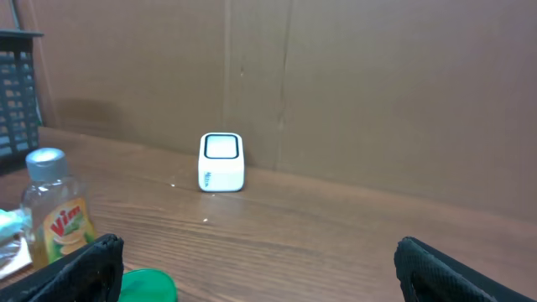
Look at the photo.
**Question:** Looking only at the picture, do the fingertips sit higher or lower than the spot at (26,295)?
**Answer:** higher

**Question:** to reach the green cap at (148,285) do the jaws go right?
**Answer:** no

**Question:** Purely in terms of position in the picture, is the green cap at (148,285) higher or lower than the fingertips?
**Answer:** lower

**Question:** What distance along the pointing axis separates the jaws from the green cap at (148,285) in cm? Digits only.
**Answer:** 8.8

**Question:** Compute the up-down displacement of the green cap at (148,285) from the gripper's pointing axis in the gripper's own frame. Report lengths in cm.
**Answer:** 12.9 down

